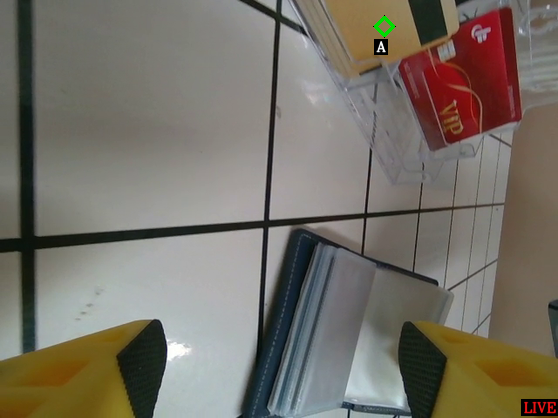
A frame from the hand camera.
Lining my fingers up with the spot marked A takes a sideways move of 5 cm to the right.
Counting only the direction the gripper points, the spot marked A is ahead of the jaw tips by 12 cm.
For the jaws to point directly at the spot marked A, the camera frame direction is up.
